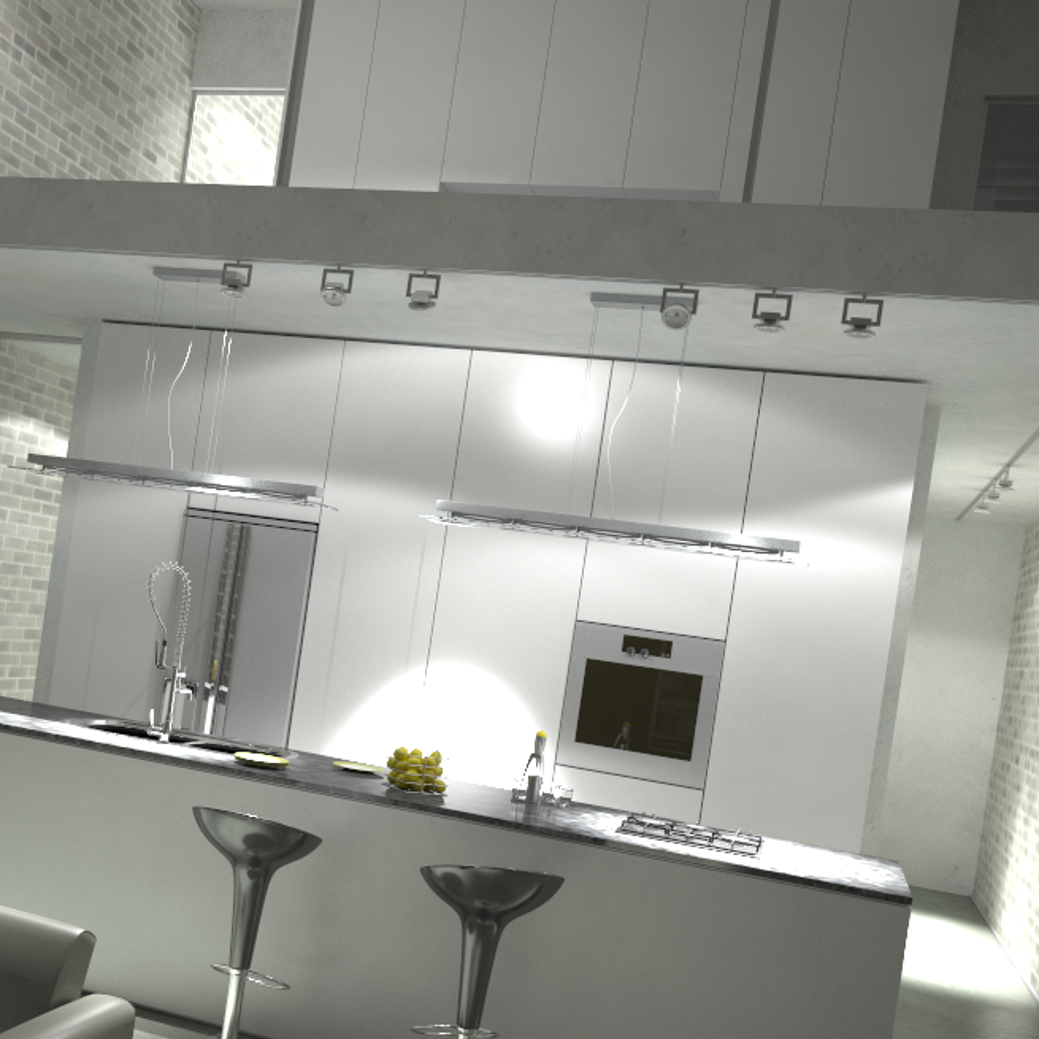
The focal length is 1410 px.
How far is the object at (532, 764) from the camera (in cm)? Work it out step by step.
Endpoints: (543, 730), (519, 798)
True size ≈ 28.4 cm
Size in the image = √((543 − 519)² + (798 − 730)²) = 72 px
Distance from the camera = focal length × true size / size in the image = 1410 × 28.4 / 72 = 556.2 cm
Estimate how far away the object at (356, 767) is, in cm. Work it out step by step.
Endpoints: (332, 763), (385, 771)
True size ≈ 21.8 cm
Size in the image = √((385 − 332)² + (771 − 763)²) = 54 px
Distance from the camera = focal length × true size / size in the image = 1410 × 21.8 / 54 = 569.2 cm
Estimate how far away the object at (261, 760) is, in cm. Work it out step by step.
Endpoints: (234, 757), (288, 762)
True size ≈ 21.0 cm
Size in the image = √((288 − 234)² + (762 − 757)²) = 54 px
Distance from the camera = focal length × true size / size in the image = 1410 × 21.0 / 54 = 548.3 cm
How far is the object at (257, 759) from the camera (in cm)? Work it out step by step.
Endpoints: (234, 756), (288, 762)
True size ≈ 21.3 cm
Size in the image = √((288 − 234)² + (762 − 756)²) = 54 px
Distance from the camera = focal length × true size / size in the image = 1410 × 21.3 / 54 = 556.2 cm
